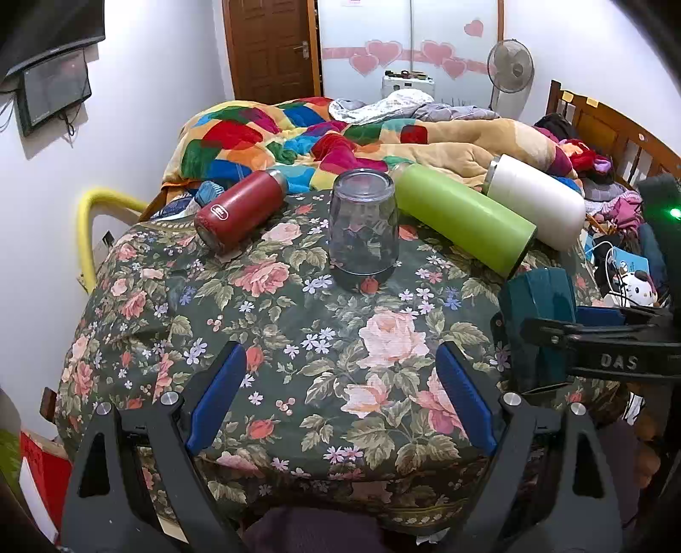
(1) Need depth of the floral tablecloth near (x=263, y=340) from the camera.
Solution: Roughly 21.5 cm
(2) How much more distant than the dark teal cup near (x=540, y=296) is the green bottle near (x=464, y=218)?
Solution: Roughly 8.4 cm
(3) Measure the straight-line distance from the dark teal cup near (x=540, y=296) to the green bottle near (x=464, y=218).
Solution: Roughly 11.3 cm
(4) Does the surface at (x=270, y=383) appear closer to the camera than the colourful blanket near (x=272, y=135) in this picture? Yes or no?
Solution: Yes
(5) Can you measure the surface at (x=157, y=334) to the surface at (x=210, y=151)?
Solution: Roughly 52.6 cm
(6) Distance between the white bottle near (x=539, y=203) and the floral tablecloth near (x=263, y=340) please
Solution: Roughly 32.5 cm
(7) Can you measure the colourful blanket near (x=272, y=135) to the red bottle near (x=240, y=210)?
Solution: Roughly 56.5 cm
